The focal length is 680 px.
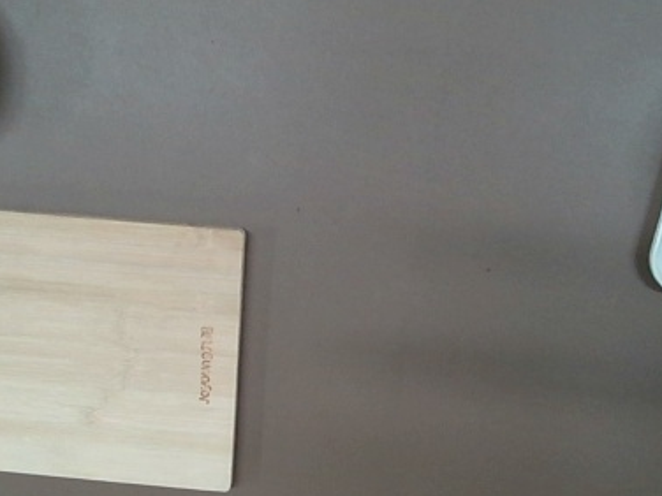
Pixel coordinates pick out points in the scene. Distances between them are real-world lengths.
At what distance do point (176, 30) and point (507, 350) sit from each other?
0.380 metres

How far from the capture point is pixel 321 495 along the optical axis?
61.1 centimetres

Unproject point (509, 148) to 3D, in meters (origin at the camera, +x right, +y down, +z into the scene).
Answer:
(0.144, -0.079, 0.565)

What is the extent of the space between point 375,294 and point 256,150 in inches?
6.14

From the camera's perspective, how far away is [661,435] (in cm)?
60.3

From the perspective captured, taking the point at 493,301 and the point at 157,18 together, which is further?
the point at 493,301

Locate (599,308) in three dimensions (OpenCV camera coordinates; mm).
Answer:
(229, 53, 586)

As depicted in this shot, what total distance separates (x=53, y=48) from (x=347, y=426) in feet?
1.309

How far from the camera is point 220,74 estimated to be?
1.821ft

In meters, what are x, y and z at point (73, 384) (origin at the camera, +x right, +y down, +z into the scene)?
(-0.226, 0.119, 0.581)

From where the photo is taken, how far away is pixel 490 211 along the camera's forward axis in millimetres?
573

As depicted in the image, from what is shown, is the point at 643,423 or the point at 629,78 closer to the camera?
the point at 629,78

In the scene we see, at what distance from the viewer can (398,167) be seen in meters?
0.567

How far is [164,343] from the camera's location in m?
0.575

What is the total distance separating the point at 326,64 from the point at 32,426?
1.320 feet

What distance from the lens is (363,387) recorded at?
59.6 cm

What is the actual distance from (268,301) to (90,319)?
15.2cm

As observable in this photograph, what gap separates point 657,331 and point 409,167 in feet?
0.847

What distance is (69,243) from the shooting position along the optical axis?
1.840ft

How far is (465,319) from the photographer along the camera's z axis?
0.587 metres
